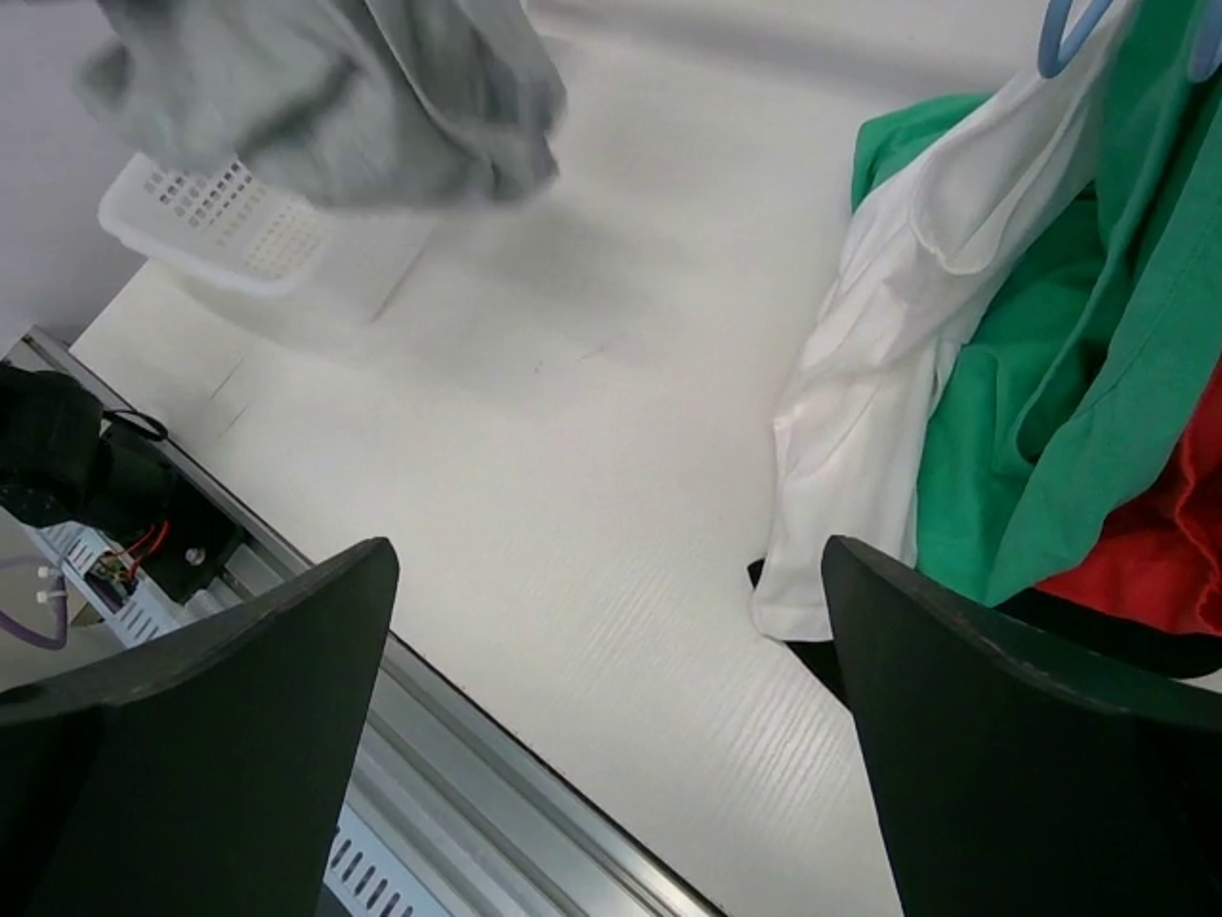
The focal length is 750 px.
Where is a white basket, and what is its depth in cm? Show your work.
Location: (231, 230)
Edges: (108, 193), (402, 272)
Span in pixels = √((402 − 108)² + (272 − 193)²) = 304 px
Physical span ≈ 25.1 cm
Distance = focal length × physical span ÷ span in pixels = 750 × 25.1 ÷ 304 = 61.9 cm
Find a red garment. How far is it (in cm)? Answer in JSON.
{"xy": [1152, 572], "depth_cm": 31.4}
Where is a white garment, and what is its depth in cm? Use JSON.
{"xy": [940, 234], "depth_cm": 28.2}
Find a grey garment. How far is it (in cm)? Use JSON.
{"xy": [354, 104], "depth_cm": 29.3}
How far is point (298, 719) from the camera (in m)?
0.106
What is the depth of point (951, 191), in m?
0.277
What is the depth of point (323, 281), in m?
0.513
